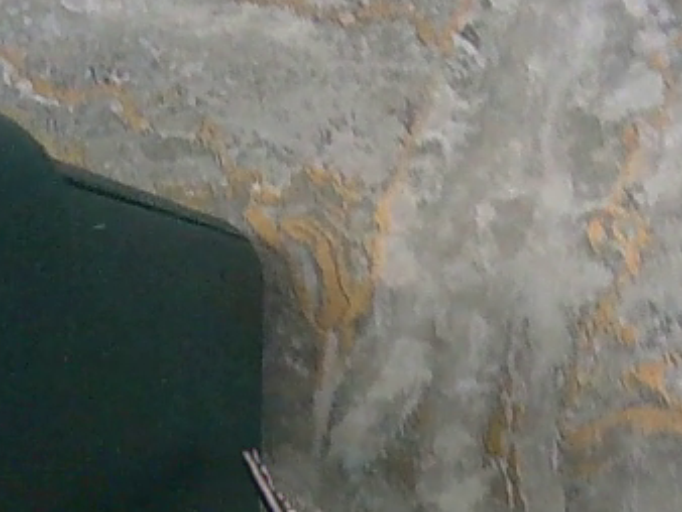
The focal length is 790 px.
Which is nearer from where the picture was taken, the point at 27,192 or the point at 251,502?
the point at 27,192

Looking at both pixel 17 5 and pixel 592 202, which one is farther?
pixel 17 5

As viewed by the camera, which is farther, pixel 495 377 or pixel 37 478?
pixel 495 377

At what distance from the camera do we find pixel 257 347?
14.2 cm

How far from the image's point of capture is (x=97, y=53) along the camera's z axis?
15.5cm

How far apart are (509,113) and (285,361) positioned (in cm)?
6.0

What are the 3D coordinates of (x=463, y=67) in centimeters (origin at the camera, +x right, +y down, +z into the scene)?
(2.2, -3.4, 14.3)

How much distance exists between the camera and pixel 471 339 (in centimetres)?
13.8

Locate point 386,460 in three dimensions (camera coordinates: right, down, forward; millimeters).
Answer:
(8, 36, 138)

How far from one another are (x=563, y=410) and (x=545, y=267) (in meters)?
0.025

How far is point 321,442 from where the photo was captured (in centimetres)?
14.0

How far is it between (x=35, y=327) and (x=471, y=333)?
0.084 metres

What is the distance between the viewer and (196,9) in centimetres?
15.3

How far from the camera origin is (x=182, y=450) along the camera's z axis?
0.103 meters

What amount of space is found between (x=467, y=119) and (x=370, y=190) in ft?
0.070

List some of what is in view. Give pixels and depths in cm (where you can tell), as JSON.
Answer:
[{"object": "box", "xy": [91, 426], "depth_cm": 8.0}, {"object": "key", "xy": [279, 496]}]

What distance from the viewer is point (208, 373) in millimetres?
115

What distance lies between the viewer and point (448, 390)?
0.138 m
